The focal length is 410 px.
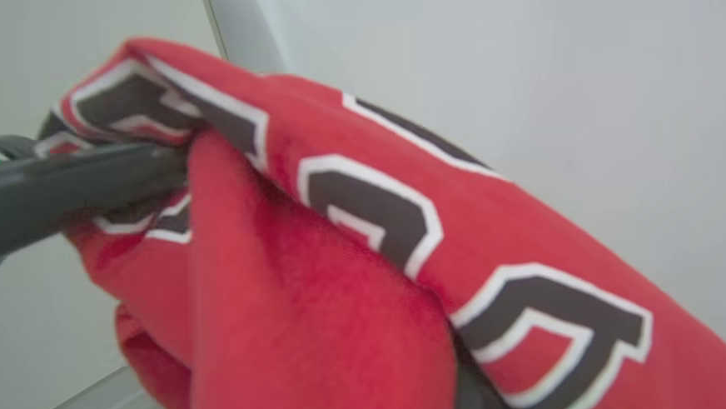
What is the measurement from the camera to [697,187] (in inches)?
15.67

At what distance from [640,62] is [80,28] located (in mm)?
714

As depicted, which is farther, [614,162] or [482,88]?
[482,88]

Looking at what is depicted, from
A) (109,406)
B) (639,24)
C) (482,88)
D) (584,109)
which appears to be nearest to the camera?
(639,24)

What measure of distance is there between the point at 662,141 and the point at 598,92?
91mm

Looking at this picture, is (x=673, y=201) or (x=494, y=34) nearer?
(x=673, y=201)

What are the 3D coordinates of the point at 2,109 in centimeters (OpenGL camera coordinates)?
(-45.7, 11.9, -57.8)

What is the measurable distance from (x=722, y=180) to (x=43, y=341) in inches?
36.97

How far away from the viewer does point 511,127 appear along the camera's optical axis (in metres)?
0.56

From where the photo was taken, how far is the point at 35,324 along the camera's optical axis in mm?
646

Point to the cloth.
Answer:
[356, 314]

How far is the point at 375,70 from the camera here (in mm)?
745

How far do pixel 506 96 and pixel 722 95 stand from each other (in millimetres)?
253

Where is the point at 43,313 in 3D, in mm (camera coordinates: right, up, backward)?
(-478, -165, -650)

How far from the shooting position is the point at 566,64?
469 mm

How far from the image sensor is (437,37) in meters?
0.61

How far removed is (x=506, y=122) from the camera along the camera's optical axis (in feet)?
1.86

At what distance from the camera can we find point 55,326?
0.66m
